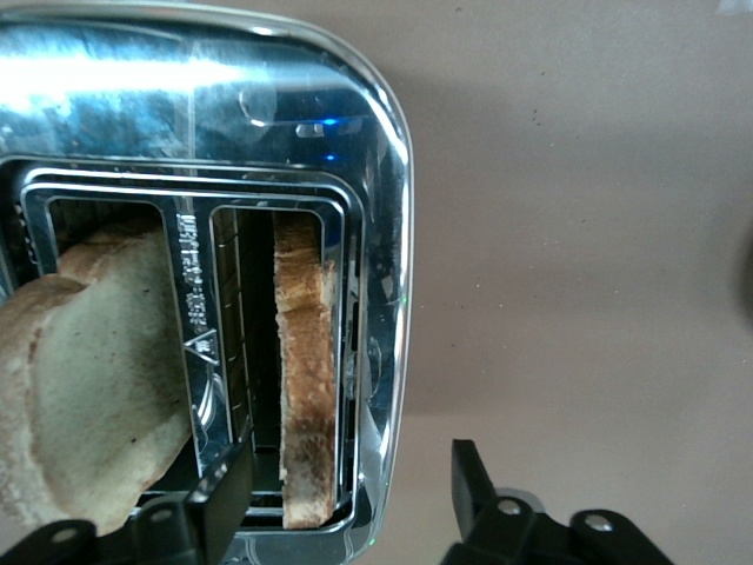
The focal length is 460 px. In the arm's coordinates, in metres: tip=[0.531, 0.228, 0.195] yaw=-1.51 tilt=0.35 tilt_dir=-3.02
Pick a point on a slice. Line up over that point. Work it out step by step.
Slice: at (301, 281)
Where the gripper would land: (353, 421)
Error right in the image ≈ -0.014 m
Error up in the image ≈ 0.065 m
Image right, in the arm's axes = (cos(yaw), sin(yaw)) = (cos(-1.51), sin(-1.51)) = (0.061, -0.998)
Image up, in the arm's axes = (-sin(yaw), cos(yaw)) = (0.998, 0.061)
Move = error right * image right + error up * image up = -0.014 * (0.061, -0.998) + 0.065 * (0.998, 0.061) = (0.064, 0.018) m
Goal = tip + move = (0.531, 0.228) + (0.064, 0.018) = (0.595, 0.246) m
Distance to move = sqrt(0.064^2 + 0.018^2) = 0.066 m
Already lined up (within 0.02 m)? 0.066 >= 0.02, so no
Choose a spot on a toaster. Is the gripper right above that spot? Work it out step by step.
Toaster: at (210, 118)
Where the gripper would land: (353, 421)
Error right in the image ≈ -0.037 m
Error up in the image ≈ 0.115 m
Image right, in the arm's axes = (cos(yaw), sin(yaw)) = (cos(-1.51), sin(-1.51)) = (0.061, -0.998)
Image up, in the arm's axes = (-sin(yaw), cos(yaw)) = (0.998, 0.061)
Move = error right * image right + error up * image up = -0.037 * (0.061, -0.998) + 0.115 * (0.998, 0.061) = (0.113, 0.044) m
Goal = tip + move = (0.531, 0.228) + (0.113, 0.044) = (0.644, 0.272) m
Distance to move = sqrt(0.113^2 + 0.044^2) = 0.121 m
Lined up (within 0.02 m)? 0.121 >= 0.02, so no
